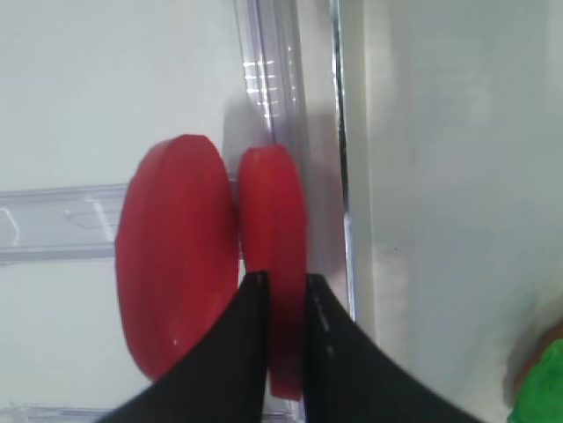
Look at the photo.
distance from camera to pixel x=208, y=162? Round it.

14cm

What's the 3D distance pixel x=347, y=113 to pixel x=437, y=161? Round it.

4cm

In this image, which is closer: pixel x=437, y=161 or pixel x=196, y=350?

Pixel x=196, y=350

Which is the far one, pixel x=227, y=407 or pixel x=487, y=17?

Pixel x=487, y=17

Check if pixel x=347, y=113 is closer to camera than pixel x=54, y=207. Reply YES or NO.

YES

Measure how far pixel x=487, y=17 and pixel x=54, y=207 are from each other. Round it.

19cm

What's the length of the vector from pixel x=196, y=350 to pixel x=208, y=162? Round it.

8cm

